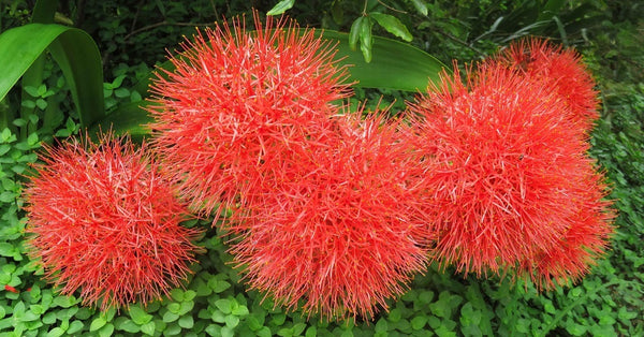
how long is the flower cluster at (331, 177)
51.3 cm.
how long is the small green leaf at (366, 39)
4.4 cm.
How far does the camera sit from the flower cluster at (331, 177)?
57.9 cm.
